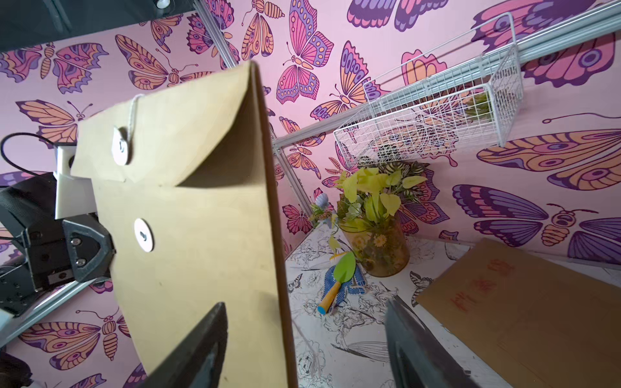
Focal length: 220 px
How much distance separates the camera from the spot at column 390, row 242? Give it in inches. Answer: Maybe 22.4 in.
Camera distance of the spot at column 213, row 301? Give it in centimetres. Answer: Somewhere near 12.3 cm.
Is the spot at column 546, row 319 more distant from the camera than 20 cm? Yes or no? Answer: yes
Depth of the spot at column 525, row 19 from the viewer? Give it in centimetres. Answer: It's 32.8 cm away.
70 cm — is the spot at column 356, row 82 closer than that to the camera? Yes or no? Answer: yes
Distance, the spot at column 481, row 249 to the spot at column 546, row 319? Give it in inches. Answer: 6.7 in
